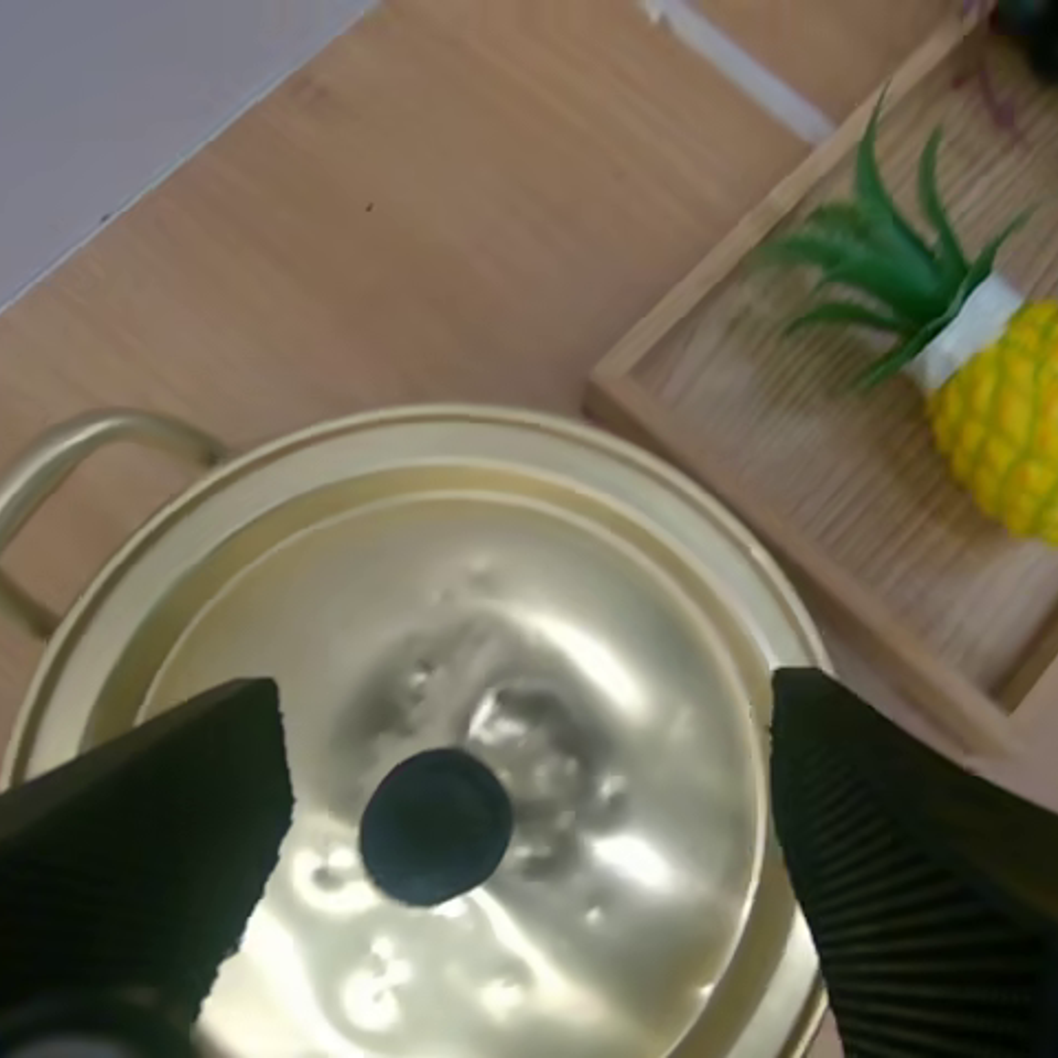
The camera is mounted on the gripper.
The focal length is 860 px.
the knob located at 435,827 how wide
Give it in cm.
2.8 centimetres
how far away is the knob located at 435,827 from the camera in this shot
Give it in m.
0.147 metres
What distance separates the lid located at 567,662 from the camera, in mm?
182 millimetres
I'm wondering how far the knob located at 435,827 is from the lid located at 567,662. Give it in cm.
4.7 centimetres
